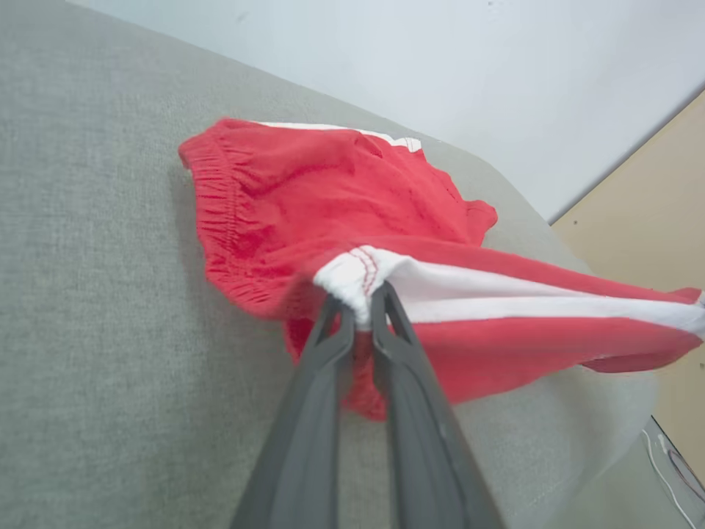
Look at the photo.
Which is farther away in this picture, the spot at pixel column 300, row 73 or the spot at pixel column 664, row 229?
Answer: the spot at pixel column 664, row 229
If I'm looking through this camera, how far away is the spot at pixel column 577, row 42, in inches?
Answer: around 31.5 inches
How far would I have to move to get from the spot at pixel column 91, row 369 to the spot at pixel column 300, row 73 in a straight line, in inches?
Answer: around 23.9 inches
How far is the spot at pixel column 666, row 136 from where the picture was taken, in inches?
Answer: around 45.2 inches
Checking: how far is the spot at pixel column 426, row 33 from my camera right now, in inches?
Answer: around 25.6 inches
Quick check: how far is the spot at pixel column 577, row 42 from the spot at pixel column 666, row 136, in inches?
Answer: around 25.0 inches
What distance separates the spot at pixel column 550, row 204 from the camera, in inches?
Answer: around 50.1 inches
Kindly provide the distance between the spot at pixel column 664, row 229 and the spot at pixel column 550, row 204. Answer in inches.
Answer: around 13.3 inches
